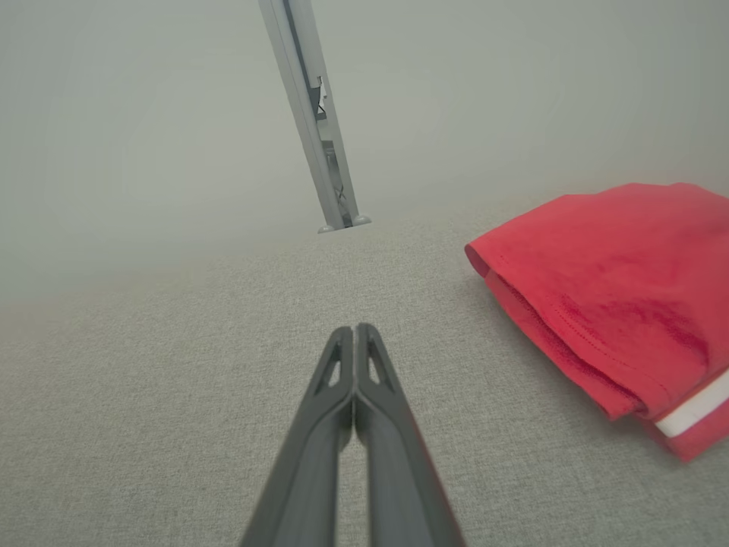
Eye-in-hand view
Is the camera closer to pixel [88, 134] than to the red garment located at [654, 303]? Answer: No.
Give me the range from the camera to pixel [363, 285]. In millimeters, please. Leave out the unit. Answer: 355
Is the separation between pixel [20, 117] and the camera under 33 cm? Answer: No.
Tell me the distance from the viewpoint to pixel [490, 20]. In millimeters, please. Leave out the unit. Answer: 629
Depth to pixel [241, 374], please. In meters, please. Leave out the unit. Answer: 0.286
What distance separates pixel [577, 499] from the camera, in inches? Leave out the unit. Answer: 7.1
